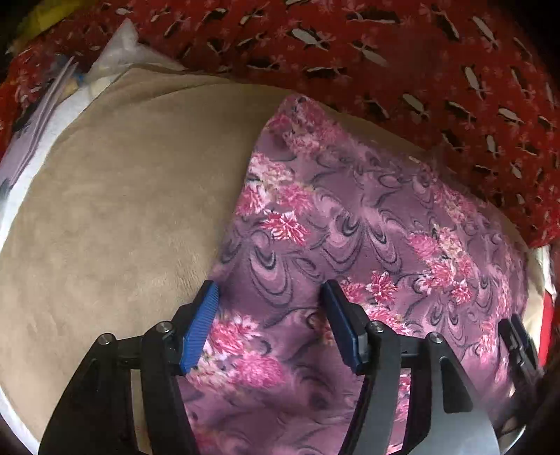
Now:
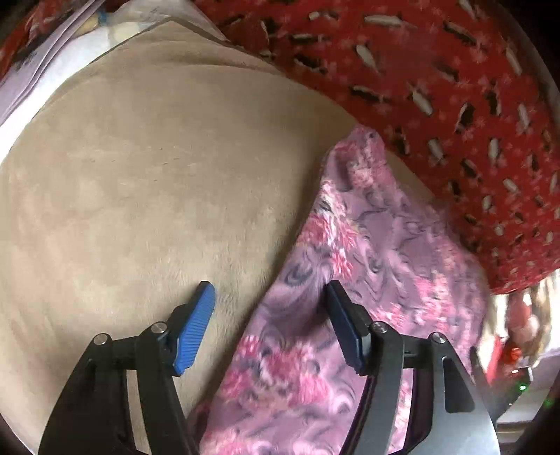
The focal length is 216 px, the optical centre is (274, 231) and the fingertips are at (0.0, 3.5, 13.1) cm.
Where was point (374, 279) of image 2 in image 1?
[341, 244]
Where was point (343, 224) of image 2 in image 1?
[288, 188]
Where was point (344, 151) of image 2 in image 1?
[276, 124]
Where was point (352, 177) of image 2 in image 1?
[292, 146]
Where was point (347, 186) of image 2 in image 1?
[290, 155]
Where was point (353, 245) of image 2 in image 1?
[307, 207]
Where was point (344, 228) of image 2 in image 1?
[291, 191]
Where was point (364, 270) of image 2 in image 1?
[323, 235]
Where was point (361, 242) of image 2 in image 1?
[320, 201]
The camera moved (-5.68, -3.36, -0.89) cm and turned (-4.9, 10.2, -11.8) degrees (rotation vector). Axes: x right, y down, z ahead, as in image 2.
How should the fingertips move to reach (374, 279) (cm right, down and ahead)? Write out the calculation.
In image 1: (341, 244)
Lens distortion: too large to triangulate
Estimated depth ~ 14.4 cm
Right of the camera ~ 7.3 cm
Down from the camera ~ 3.6 cm
Offset = (right, down, depth) - fingertips = (7.3, 3.6, 14.4) - (0.0, 3.5, 13.1) = (7.3, 0.1, 1.3) cm
Is that point where the fingertips would close? no
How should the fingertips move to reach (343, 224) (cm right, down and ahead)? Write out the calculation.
In image 1: (288, 188)
Lens distortion: small
Without the rotation = (288, 188) rotated by (4.9, -10.2, 11.8) degrees = (260, 168)
Disparity in x = 260 - 343 = -83 px
Pixels from centre = 260 - 274 = -14 px
Depth = (focal length * move right - pixels from centre * move ahead) / disparity = (216 * (-5.68) - (-14) * (-0.89)) / (-83) = (-1226.88 - 12.46) / (-83) = -1239.34 / (-83) = 14.9 cm
Right of the camera ~ 4.9 cm
Down from the camera ~ -0.4 cm
Offset = (right, down, depth) - fingertips = (4.9, -0.4, 14.9) - (0.0, 3.5, 13.1) = (4.9, -3.9, 1.8) cm
Is that point where the fingertips would close? no
